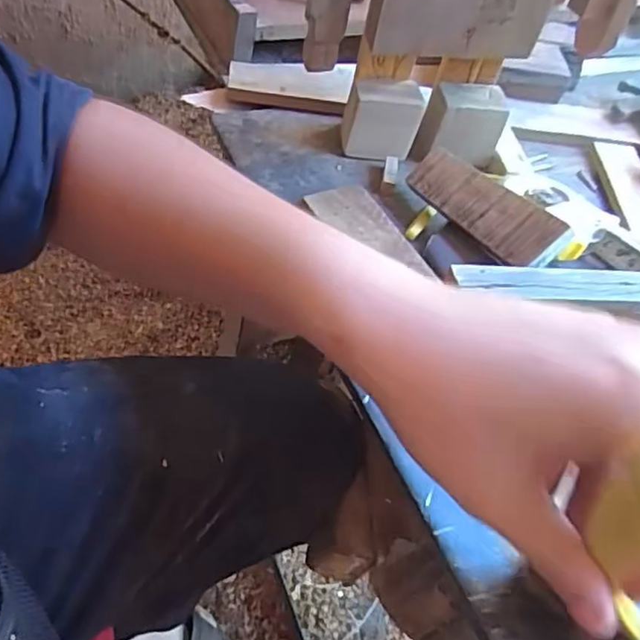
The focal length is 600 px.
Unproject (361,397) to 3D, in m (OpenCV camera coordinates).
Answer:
(0.018, 0.043, 0.340)

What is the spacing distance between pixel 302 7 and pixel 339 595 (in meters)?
0.86

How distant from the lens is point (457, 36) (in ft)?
1.38

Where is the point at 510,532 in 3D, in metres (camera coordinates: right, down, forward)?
(0.062, 0.074, 0.224)

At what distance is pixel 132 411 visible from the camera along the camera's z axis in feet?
1.51

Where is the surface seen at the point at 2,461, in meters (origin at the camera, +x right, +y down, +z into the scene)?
(-0.238, 0.105, 0.407)

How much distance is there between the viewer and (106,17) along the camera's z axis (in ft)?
3.61

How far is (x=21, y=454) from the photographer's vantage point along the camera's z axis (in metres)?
0.41

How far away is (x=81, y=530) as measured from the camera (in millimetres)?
418

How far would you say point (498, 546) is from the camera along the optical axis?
30.2 centimetres

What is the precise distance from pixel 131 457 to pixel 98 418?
4.0 centimetres

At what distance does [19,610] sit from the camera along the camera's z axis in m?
0.35

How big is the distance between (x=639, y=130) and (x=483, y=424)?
0.44 metres

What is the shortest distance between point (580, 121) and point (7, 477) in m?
0.55

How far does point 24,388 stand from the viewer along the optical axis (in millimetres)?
450

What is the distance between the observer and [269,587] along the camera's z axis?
91.1 cm

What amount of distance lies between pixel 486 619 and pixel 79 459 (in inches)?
11.65

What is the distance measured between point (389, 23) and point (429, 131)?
98mm
